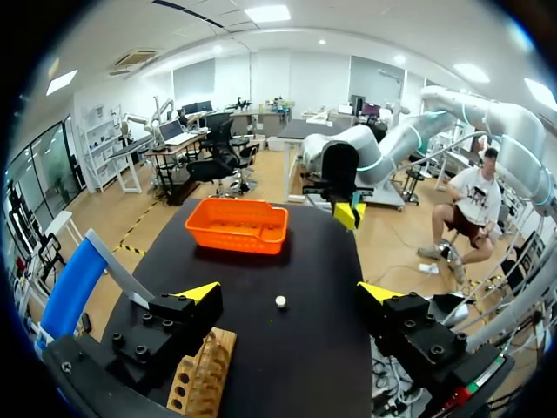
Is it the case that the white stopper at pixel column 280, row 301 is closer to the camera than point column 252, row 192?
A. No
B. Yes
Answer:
B.
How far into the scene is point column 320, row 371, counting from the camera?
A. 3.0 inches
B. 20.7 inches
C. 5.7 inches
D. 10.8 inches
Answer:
D.
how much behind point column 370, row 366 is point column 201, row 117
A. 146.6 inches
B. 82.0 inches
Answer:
A.
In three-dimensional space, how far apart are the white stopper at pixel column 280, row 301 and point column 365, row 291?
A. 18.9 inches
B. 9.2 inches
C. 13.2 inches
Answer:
C.
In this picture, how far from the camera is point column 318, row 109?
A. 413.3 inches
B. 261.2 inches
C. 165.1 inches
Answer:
C.
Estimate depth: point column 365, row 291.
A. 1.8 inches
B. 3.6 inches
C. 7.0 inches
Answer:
B.
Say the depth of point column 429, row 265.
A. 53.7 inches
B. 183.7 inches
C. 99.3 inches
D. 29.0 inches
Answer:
A.
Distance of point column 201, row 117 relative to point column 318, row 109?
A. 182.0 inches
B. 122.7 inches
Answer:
B.
